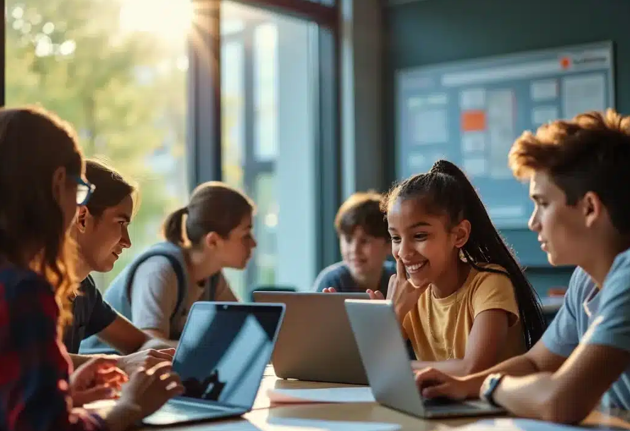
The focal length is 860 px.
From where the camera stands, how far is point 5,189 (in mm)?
1318

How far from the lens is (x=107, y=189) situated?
225cm

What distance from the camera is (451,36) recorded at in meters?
4.81

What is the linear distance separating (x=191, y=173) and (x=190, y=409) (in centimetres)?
284

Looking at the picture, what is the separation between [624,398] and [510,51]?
3.37 meters

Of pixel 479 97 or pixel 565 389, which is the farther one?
pixel 479 97

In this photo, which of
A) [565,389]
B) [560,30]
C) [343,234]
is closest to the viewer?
[565,389]

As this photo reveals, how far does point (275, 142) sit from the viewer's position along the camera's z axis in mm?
5202

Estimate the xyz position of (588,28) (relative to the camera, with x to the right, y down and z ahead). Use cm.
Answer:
(139, -95, 439)

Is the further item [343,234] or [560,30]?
[560,30]

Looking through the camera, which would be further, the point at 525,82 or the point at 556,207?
the point at 525,82

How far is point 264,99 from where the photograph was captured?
5.27 m

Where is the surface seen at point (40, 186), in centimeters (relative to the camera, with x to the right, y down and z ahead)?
(-43, -5, 134)

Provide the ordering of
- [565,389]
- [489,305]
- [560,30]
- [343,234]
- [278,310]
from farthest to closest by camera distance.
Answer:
[560,30]
[343,234]
[489,305]
[278,310]
[565,389]

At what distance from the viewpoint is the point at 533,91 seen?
14.9 ft

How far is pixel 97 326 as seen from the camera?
234cm

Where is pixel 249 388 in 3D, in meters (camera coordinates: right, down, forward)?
(-0.12, 0.32, 1.56)

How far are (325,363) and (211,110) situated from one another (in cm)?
257

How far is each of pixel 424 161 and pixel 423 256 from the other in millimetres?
2863

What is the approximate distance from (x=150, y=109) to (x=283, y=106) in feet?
3.24

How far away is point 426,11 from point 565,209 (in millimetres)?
3570

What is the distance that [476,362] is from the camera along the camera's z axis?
6.03 feet

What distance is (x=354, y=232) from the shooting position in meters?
3.48
